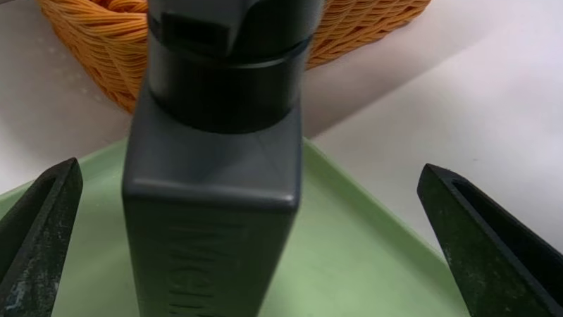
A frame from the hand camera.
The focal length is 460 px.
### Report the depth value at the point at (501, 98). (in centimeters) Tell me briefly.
30.1 centimeters from the camera.

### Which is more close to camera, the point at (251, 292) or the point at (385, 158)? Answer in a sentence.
The point at (251, 292) sits closer.

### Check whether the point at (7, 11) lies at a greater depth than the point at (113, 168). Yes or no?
yes

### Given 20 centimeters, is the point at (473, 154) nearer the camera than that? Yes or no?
no

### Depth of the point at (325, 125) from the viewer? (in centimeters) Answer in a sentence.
It's about 25.7 centimeters away.

